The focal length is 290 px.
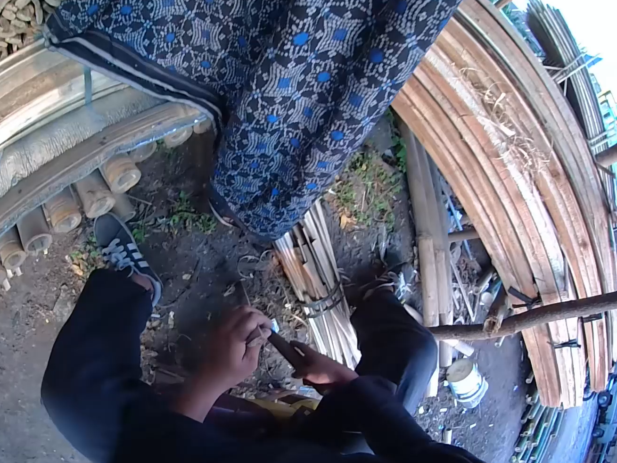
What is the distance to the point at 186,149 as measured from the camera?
2.178ft

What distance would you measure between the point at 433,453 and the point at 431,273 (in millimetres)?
1010

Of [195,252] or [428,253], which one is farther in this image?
[428,253]

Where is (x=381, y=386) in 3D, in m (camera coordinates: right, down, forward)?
(0.143, 0.283, 0.473)

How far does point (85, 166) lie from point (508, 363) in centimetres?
263.1

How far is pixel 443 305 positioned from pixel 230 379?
3.657 ft

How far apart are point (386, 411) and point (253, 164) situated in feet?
1.582

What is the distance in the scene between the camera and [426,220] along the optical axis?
120.7 cm

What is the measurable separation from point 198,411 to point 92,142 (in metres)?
0.390

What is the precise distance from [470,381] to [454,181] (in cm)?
123.7

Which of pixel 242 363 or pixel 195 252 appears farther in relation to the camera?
pixel 195 252

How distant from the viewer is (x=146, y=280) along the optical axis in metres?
0.606

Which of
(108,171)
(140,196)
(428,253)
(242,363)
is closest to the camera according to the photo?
(108,171)

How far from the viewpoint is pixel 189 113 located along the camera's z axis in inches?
15.17

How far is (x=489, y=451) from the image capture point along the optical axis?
4.844 feet

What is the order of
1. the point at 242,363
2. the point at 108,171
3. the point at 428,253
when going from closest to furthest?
the point at 108,171 < the point at 242,363 < the point at 428,253

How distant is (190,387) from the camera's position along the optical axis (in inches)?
12.78

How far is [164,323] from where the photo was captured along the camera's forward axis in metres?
0.714

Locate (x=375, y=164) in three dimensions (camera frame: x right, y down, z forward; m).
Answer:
(0.271, -0.266, 1.118)

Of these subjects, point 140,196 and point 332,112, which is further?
point 140,196

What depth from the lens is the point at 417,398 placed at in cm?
48.6

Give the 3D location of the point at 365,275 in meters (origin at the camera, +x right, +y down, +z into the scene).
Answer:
(0.210, 0.159, 1.050)

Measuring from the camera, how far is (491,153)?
56.6 cm
